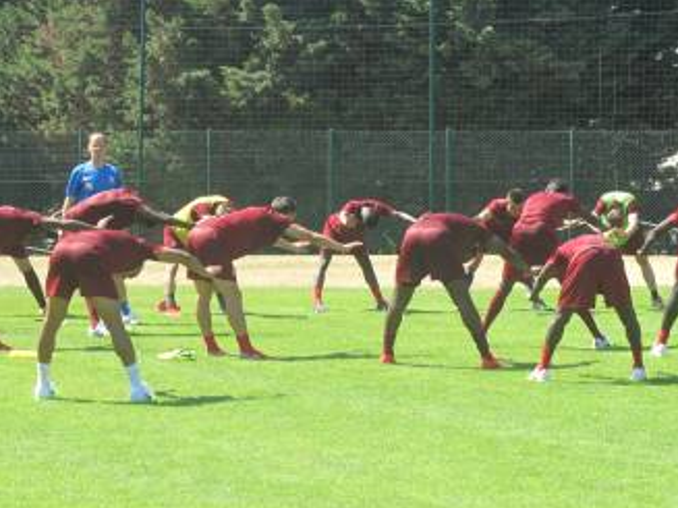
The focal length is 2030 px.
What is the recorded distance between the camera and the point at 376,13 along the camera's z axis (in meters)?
46.2

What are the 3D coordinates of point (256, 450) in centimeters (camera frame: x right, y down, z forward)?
(-59, 141, 1458)

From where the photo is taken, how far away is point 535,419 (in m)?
16.1

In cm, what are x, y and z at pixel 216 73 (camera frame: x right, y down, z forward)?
(-281, -414, 4681)

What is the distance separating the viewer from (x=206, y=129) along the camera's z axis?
151 ft

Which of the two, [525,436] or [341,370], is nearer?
[525,436]

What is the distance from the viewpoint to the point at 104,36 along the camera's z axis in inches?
1918

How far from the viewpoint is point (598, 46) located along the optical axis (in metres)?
44.8

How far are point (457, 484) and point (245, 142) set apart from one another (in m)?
29.2

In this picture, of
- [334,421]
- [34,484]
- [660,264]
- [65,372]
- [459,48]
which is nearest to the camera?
[34,484]

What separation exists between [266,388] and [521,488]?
5.82 m

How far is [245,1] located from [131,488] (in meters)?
34.9

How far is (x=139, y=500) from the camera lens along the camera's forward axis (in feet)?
41.1

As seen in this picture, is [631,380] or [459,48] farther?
[459,48]

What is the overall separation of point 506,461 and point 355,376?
215 inches

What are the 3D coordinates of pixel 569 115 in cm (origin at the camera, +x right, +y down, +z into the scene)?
(507, -306, 4463)

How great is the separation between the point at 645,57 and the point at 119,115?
12038mm

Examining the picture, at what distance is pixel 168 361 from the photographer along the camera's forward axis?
68.5ft

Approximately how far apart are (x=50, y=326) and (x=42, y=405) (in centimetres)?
70

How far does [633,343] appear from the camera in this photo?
18.5 meters

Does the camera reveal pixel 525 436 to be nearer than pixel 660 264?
Yes

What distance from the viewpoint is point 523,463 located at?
13905 millimetres

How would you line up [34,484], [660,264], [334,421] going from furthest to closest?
1. [660,264]
2. [334,421]
3. [34,484]
